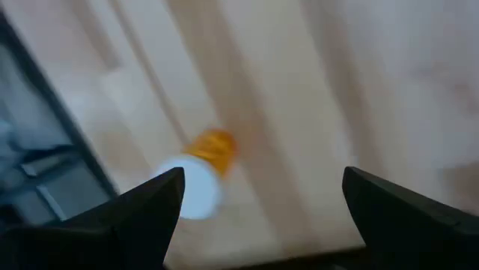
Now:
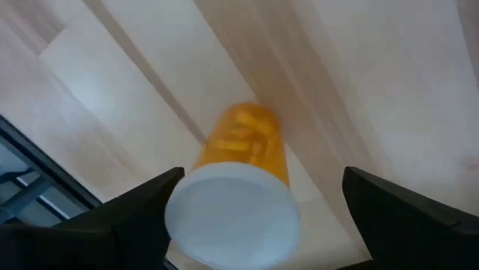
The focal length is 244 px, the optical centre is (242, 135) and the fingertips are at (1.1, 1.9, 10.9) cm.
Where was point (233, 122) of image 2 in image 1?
[207, 140]
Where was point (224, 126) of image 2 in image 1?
[201, 141]
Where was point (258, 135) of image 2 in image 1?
[219, 150]
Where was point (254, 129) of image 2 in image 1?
[217, 146]
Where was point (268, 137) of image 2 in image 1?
[224, 153]
